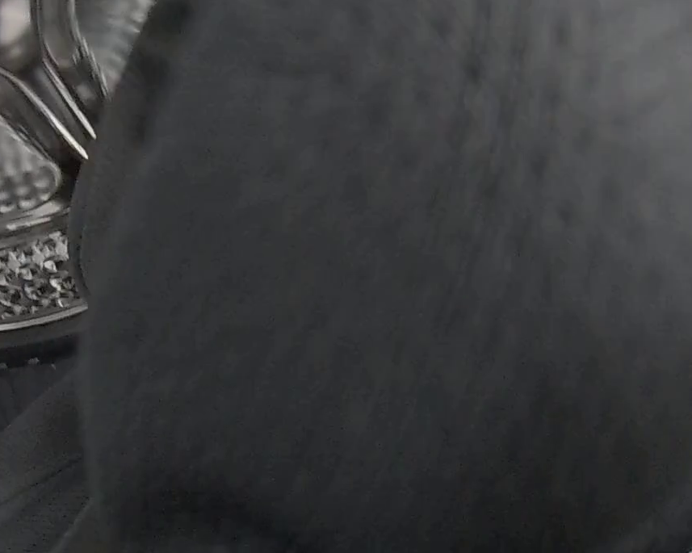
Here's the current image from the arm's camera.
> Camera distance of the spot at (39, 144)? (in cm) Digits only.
33.3
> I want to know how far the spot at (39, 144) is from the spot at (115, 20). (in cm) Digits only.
15.4
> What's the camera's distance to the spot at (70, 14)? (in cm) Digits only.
26.5
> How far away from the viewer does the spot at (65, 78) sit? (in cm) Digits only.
30.1
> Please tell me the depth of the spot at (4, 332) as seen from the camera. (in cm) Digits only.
20.0
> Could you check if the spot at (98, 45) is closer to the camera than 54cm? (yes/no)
yes
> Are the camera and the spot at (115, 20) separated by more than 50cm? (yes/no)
no
